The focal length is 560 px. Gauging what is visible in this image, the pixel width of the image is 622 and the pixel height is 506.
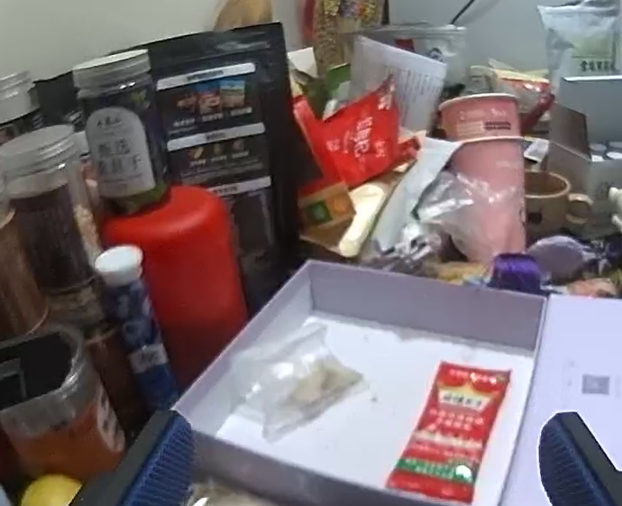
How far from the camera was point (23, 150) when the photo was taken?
1.049 feet

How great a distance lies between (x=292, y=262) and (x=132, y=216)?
0.606 ft

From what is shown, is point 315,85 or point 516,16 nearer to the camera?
point 315,85

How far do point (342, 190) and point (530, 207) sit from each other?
218 mm

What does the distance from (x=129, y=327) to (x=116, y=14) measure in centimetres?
35.9

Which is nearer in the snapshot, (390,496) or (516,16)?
(390,496)

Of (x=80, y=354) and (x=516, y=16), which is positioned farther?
(x=516, y=16)

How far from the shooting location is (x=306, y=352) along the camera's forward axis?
42.4 centimetres

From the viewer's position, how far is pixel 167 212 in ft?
1.35

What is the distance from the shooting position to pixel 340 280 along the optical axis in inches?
20.13

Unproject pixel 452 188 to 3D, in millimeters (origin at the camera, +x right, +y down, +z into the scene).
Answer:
(123, -57, 475)

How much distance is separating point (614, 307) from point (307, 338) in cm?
24.7

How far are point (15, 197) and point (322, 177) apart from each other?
270 millimetres

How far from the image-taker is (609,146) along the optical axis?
0.63 meters

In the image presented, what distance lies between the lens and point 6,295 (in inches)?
12.29

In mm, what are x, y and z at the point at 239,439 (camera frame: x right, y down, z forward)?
(-56, 140, 401)

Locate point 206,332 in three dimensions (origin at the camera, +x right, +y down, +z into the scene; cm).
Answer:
(-8.4, 6.3, 43.5)

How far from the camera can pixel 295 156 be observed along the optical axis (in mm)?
499

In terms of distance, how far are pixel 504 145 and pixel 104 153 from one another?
0.36 metres

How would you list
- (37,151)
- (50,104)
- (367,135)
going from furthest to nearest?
(367,135)
(50,104)
(37,151)

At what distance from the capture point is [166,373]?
41.4 centimetres

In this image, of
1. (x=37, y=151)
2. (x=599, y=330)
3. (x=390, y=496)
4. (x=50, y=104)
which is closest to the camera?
(x=390, y=496)

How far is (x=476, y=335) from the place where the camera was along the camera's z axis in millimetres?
467
